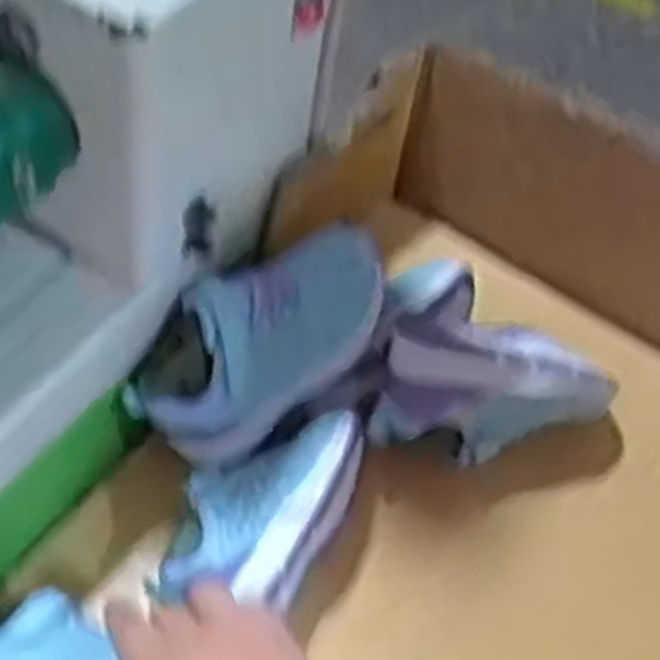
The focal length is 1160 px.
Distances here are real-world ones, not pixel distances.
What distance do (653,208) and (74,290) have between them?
0.348 m

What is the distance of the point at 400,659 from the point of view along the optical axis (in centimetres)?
64.9

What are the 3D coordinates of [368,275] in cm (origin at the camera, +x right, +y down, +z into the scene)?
(2.1, -3.0, 65.6)

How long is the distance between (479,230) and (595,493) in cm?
19.7

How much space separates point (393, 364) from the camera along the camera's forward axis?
0.658 metres

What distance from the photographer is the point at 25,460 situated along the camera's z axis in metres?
0.591

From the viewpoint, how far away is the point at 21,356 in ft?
1.932

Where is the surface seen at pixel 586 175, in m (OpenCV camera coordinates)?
(0.154, -0.092, 0.735)

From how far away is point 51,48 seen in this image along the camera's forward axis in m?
0.506

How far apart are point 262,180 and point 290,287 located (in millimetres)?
64

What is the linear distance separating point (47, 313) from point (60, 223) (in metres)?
0.049

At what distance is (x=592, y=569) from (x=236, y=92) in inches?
13.69

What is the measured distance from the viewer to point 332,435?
0.637m

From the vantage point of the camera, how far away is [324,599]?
655 millimetres

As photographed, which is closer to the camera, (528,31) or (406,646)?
(406,646)

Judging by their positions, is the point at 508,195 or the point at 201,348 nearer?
the point at 201,348

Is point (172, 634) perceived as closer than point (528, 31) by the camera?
Yes

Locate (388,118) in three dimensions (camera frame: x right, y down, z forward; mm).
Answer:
(36, -132, 751)

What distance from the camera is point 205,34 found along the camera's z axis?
1.684 ft

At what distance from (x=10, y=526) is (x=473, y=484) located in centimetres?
27.2

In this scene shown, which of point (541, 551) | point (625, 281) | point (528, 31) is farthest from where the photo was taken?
point (528, 31)

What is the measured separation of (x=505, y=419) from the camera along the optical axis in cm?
66.2

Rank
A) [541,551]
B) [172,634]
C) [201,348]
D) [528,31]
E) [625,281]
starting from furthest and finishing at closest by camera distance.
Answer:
[528,31], [625,281], [541,551], [201,348], [172,634]
